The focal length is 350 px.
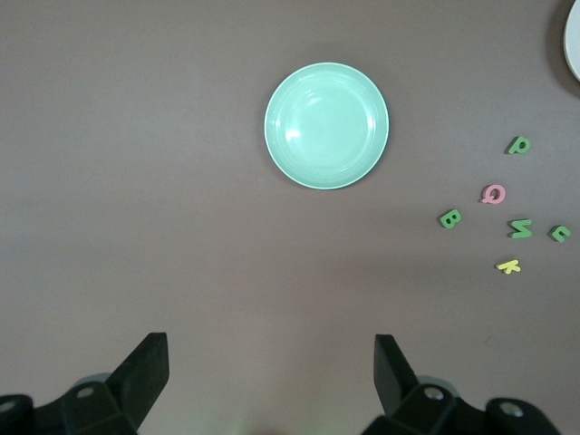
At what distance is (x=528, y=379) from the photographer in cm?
63.9

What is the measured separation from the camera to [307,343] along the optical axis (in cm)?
65.4

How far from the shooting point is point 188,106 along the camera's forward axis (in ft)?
1.957

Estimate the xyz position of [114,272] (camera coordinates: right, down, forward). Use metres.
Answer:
(-0.334, 0.096, 0.655)

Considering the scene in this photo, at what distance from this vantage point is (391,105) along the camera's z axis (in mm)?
576

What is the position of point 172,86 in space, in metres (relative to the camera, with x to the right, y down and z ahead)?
(-0.204, -0.229, 0.593)

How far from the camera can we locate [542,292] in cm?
61.1

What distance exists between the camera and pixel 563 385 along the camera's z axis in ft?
2.086

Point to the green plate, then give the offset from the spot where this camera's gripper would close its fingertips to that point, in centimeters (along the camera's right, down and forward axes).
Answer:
(326, 126), offset (6.6, -22.0, 42.0)

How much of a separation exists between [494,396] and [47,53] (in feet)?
3.302

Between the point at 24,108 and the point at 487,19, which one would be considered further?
the point at 24,108

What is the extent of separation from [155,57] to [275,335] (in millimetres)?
533

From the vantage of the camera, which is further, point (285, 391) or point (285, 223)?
point (285, 391)

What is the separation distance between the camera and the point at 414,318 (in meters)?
0.634

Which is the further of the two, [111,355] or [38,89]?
[111,355]

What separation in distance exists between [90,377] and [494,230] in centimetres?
77.0

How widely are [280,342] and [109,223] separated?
38.5 centimetres

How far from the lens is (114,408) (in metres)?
0.095
